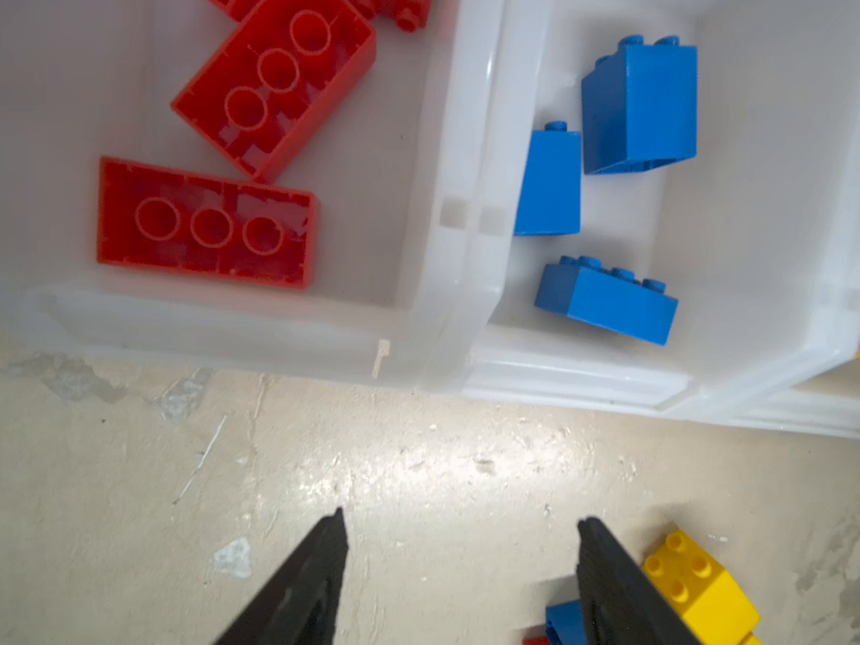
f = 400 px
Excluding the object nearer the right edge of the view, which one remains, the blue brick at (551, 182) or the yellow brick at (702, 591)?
the blue brick
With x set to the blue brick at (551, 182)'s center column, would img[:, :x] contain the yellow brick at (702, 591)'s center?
no
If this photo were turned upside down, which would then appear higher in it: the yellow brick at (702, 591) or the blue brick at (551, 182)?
the yellow brick
